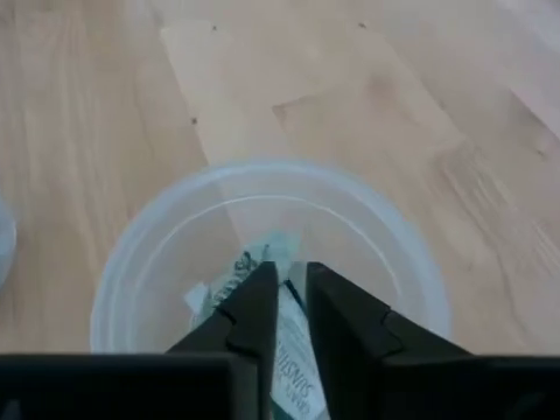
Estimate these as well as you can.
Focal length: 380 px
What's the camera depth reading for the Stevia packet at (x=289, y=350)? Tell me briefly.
Maybe 142 millimeters.
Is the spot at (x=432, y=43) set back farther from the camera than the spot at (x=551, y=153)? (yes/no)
Yes.
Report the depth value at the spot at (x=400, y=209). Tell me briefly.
193 millimeters.
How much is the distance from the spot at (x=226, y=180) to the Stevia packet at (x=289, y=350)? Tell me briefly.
Best guess: 68 millimeters.
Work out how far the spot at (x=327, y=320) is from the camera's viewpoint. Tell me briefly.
Depth: 85 millimeters.
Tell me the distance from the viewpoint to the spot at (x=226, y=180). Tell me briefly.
Looks like 135 millimeters.
